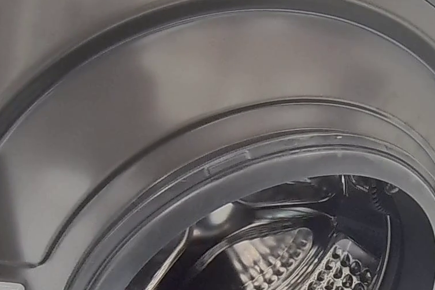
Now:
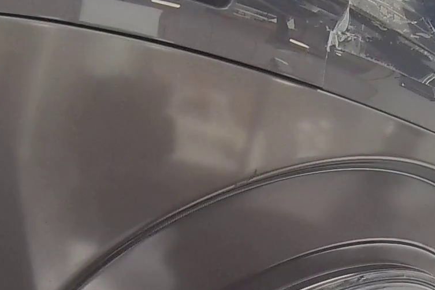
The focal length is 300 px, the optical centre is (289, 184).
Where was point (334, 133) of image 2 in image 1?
out of view
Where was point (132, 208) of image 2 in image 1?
[86, 14]
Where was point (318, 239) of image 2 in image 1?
[289, 83]
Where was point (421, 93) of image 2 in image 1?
out of view
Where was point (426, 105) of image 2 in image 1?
out of view
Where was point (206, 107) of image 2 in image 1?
out of view
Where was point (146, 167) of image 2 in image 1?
out of view
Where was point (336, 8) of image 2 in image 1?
out of view
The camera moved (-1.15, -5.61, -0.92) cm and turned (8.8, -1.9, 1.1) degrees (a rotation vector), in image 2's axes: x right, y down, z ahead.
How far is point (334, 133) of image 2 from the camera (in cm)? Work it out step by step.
Same point in image 1: out of view, so can't triangulate
Depth by eye ≈ 14.1 cm
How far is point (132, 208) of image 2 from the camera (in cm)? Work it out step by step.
Same point in image 1: (86, 14)
Lens distortion: too large to triangulate
Depth by eye ≈ 10.9 cm
